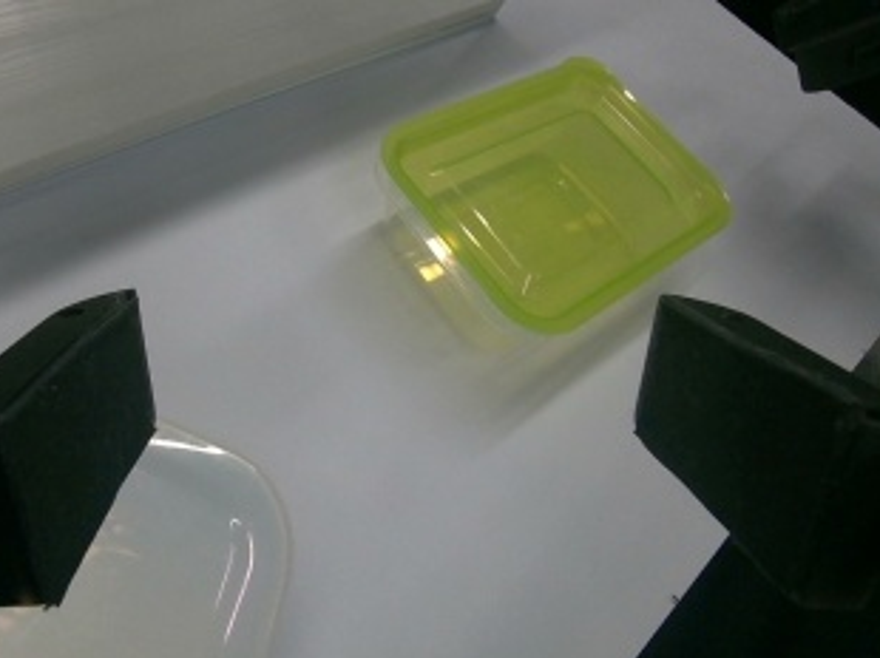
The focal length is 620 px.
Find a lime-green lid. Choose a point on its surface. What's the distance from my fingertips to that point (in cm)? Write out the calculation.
Where the fingertips would meet: at (382, 313), depth ~ 10.8 cm
Lime-green lid: at (566, 197), depth ~ 27.7 cm
Ahead = object depth - fingertip depth = 27.7 - 10.8 = 16.9 cm
Right of the fingertips ~ 9.0 cm
Down from the fingertips ~ -6.0 cm
Straight-line distance = sqrt(ahead**2 + right**2 + down**2) = sqrt(16.9**2 + 9.0**2 + (-6.0)**2) = 20.1 cm
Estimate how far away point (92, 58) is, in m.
0.280
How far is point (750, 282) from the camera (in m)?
0.340
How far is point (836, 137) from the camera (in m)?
0.427
